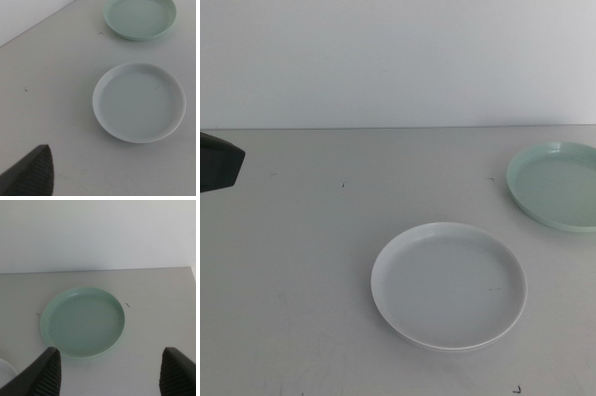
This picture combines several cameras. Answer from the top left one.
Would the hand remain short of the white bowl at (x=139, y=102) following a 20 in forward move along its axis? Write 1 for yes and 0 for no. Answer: 0
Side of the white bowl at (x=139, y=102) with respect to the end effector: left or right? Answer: Right
